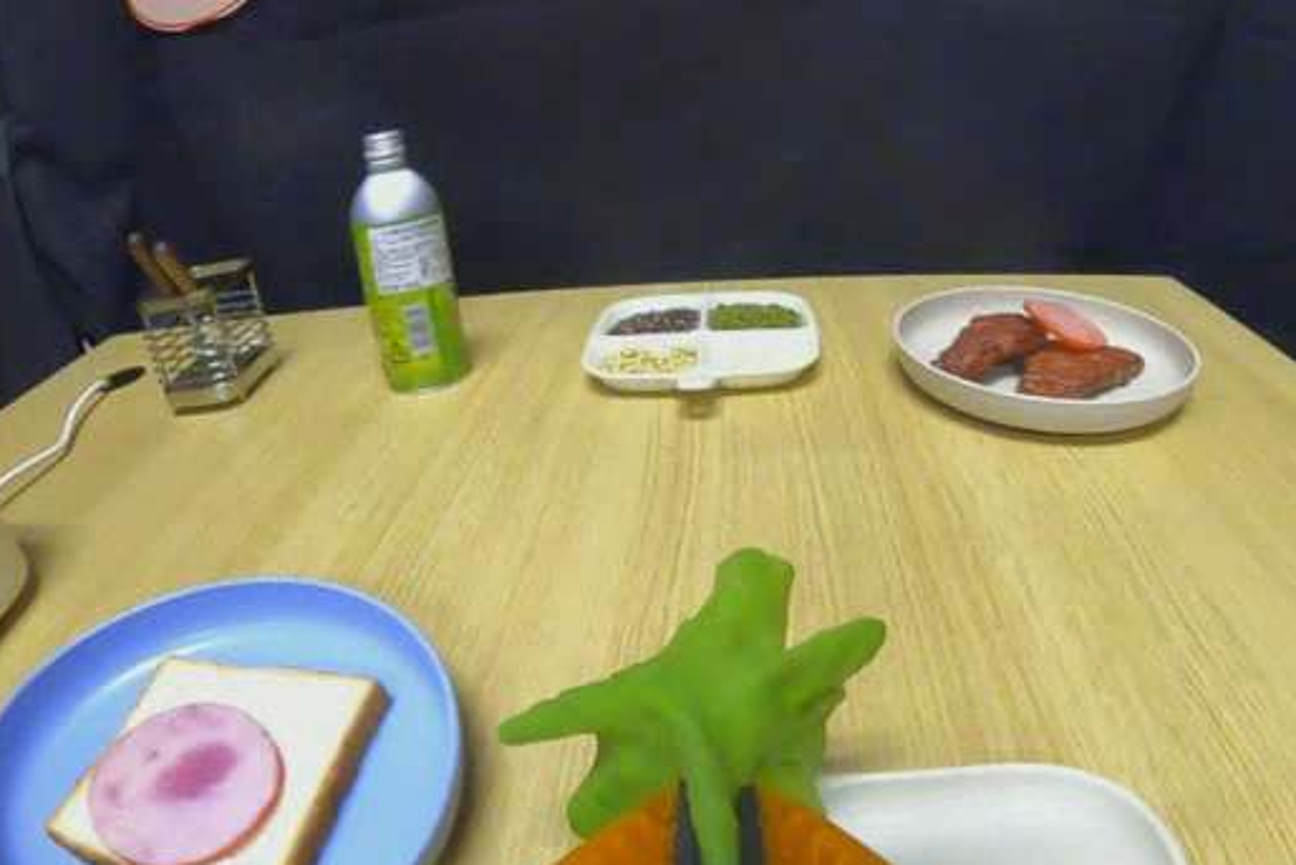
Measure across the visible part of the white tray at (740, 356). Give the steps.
Real size: about 16.8 cm
Edges: (586, 341), (820, 341)
Apparent size = 820 - 586 = 234 px
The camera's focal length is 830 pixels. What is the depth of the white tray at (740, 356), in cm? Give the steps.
Distance from the camera = focal length * real size / apparent size = 830 * 16.8 / 234 = 59.6 cm
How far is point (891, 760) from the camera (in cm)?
24.5
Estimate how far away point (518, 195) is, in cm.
79.4
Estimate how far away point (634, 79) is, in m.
0.714
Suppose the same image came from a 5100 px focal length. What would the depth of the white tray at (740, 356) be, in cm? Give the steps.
Distance from the camera = focal length * real size / apparent size = 5100 * 16.8 / 234 = 366.2 cm
